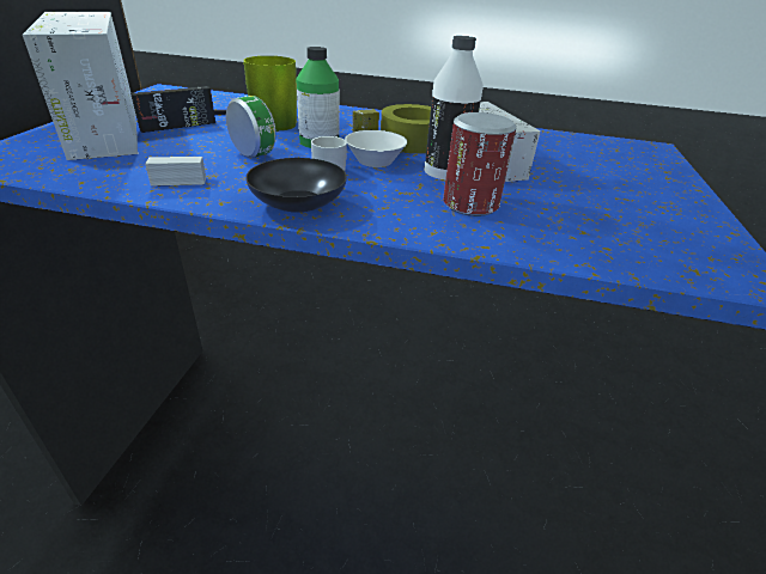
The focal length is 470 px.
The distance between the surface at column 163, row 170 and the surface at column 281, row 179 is 15.2 cm.
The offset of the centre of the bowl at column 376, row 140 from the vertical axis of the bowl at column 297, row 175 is 18.6 cm.
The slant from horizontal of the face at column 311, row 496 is 0°.
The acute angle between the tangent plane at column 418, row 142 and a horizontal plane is 90°.
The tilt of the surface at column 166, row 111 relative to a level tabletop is 90°.
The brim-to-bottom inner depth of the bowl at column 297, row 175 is 3.4 cm.
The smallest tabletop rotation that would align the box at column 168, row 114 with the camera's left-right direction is 35°.
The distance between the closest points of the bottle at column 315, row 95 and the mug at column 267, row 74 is 4.5 cm.
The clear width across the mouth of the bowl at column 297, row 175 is 11.9 cm.
